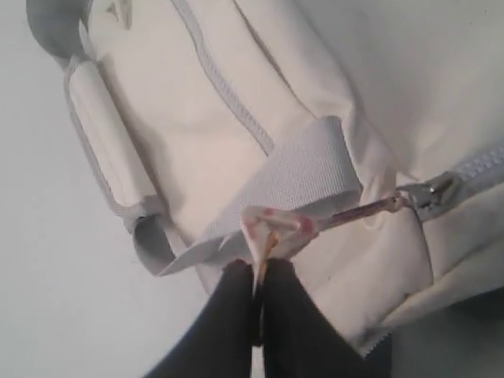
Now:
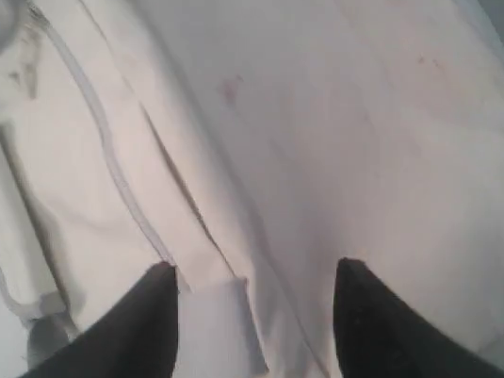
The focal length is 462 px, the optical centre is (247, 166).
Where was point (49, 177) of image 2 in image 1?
[145, 96]
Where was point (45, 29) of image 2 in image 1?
out of view
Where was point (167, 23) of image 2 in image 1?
out of view
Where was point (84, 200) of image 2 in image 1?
[176, 109]
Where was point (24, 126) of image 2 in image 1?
[119, 55]
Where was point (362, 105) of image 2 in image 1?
out of view
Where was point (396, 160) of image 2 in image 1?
[480, 34]
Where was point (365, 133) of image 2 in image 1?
[444, 11]
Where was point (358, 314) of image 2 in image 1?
on the gripper
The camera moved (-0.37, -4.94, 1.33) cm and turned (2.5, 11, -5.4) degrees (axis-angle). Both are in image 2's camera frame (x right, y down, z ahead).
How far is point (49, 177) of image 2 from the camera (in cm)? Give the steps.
Match in image 1: (145, 96)
Lens distortion: small
Corrected for the turn = (145, 96) rotated by (-2.5, -11, 5.4) degrees = (54, 99)
Parallax in y = 99 - 177 = -78 px
Pixels from centre = 99 - 166 = -67 px
Depth = (focal length × move down - pixels from centre × move ahead) / parallax = (462 × (-4.94) - (-67) × 1.33) / (-78) = (-2282.28 - (-89.11)) / (-78) = -2193.17 / (-78) = 28.1 cm
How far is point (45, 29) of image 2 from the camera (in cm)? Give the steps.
Match in image 1: out of view, so can't triangulate
Depth by eye ≈ 25.8 cm
